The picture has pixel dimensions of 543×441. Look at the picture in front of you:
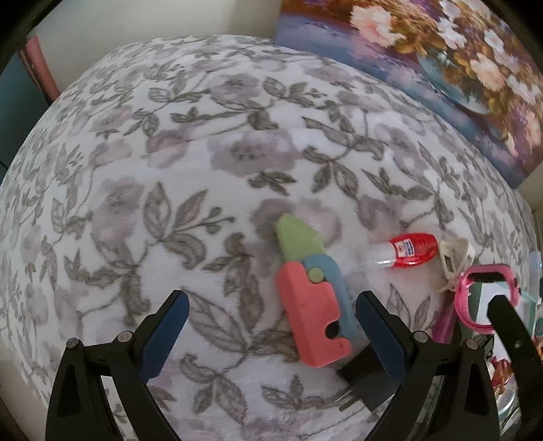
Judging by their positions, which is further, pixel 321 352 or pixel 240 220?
pixel 240 220

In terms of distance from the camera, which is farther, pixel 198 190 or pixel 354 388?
pixel 198 190

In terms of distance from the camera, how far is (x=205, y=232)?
0.490 feet

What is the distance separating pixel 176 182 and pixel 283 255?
0.348 feet

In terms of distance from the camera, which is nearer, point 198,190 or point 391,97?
point 198,190

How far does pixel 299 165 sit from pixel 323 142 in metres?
0.038

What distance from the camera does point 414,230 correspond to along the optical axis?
0.161 meters

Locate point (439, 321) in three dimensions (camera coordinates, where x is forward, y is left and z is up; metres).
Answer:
(0.132, -0.156, -0.091)

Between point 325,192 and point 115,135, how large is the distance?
9.42 inches

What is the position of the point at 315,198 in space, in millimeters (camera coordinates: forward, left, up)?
(165, -35, 18)

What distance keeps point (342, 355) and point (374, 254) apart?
75 millimetres

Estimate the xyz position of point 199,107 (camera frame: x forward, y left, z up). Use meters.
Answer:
(0.198, 0.079, 0.126)

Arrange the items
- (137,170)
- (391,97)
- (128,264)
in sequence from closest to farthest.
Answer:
1. (128,264)
2. (137,170)
3. (391,97)

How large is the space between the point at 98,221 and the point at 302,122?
218 millimetres

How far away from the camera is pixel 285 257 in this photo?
13.5 centimetres

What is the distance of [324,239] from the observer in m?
0.153

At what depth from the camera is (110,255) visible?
0.443ft

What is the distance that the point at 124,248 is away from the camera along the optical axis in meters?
0.139

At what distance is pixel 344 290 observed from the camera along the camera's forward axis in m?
0.127

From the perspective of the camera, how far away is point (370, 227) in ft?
0.522

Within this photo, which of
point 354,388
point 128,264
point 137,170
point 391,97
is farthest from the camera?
point 391,97

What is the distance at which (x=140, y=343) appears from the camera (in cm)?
5.9

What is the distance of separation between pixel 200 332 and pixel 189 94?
0.249 m
